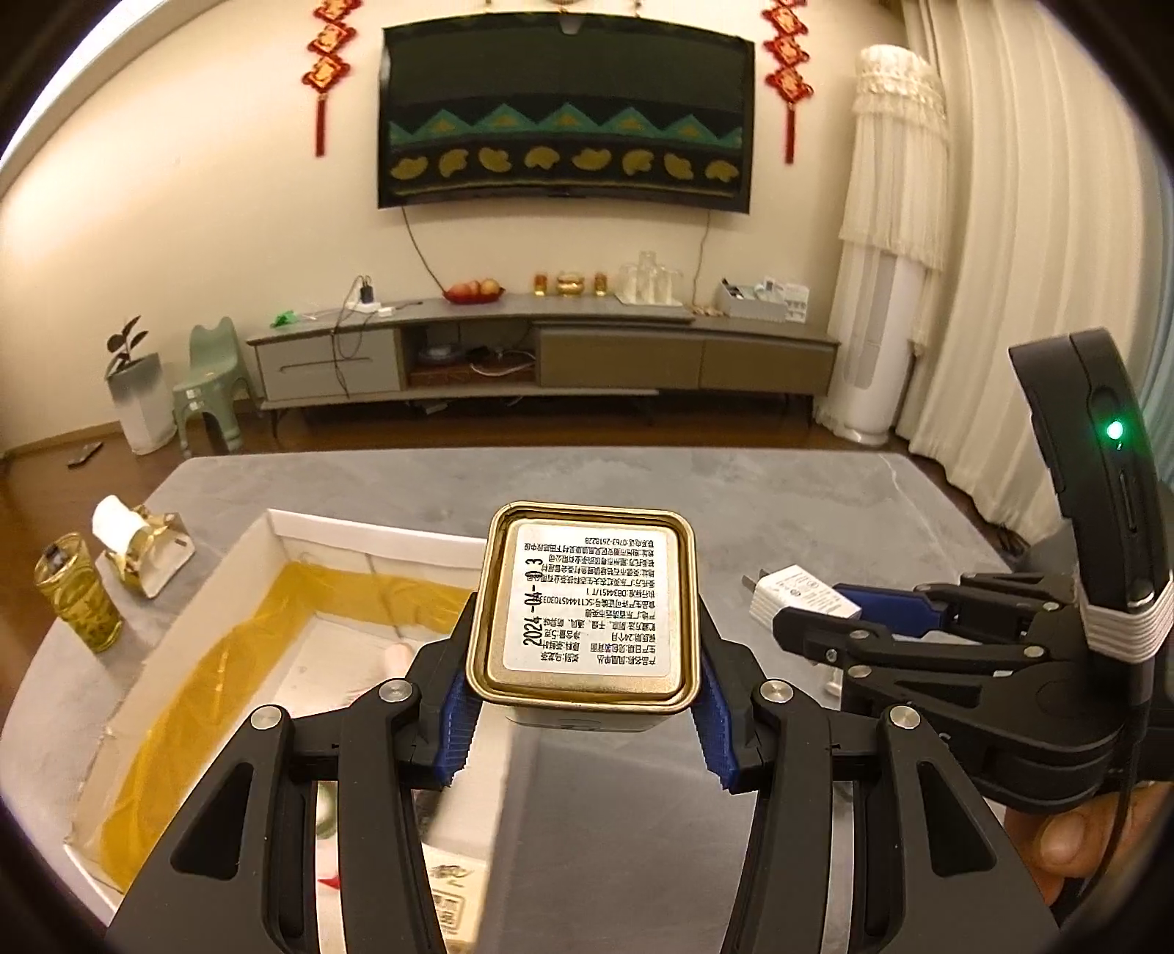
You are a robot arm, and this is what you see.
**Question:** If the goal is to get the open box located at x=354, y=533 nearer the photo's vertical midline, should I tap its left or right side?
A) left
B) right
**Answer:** A

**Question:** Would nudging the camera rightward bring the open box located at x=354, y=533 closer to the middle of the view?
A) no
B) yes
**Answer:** A

